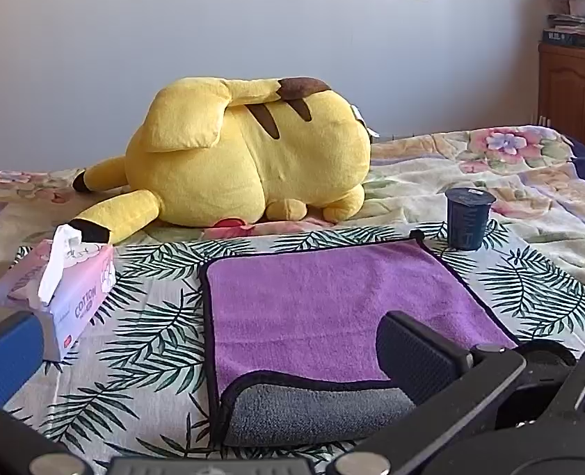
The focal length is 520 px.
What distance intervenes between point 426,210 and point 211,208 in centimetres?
34.4

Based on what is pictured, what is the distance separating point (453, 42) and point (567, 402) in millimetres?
1902

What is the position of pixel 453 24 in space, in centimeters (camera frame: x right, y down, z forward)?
(61.0, -75.6, 171.9)

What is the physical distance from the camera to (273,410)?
13.28 inches

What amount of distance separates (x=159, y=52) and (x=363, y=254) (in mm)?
1262

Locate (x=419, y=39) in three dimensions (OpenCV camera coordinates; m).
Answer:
(0.470, -0.690, 1.722)

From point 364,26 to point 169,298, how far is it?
1437mm

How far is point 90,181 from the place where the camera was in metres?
0.859

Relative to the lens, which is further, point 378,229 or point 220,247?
point 378,229

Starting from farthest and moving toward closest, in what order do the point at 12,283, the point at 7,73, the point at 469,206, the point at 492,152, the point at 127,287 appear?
the point at 7,73 → the point at 492,152 → the point at 469,206 → the point at 127,287 → the point at 12,283

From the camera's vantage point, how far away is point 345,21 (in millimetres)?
1656

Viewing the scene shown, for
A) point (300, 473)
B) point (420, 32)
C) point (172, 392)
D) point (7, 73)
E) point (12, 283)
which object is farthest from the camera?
point (420, 32)

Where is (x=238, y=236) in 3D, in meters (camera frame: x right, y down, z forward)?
(-0.075, -0.002, 0.726)

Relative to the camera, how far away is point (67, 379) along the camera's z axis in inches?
15.59

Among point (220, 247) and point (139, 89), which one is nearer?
point (220, 247)

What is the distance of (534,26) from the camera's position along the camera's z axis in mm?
1766

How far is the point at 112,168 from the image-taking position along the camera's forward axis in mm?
833

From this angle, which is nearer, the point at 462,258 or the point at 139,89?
the point at 462,258

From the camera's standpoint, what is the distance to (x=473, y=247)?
0.639 m

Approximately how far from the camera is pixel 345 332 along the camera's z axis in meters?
0.470

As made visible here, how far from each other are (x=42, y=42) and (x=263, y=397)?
1.602 m

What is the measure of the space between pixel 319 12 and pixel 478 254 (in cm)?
127.5

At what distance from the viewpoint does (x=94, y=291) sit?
0.479 m
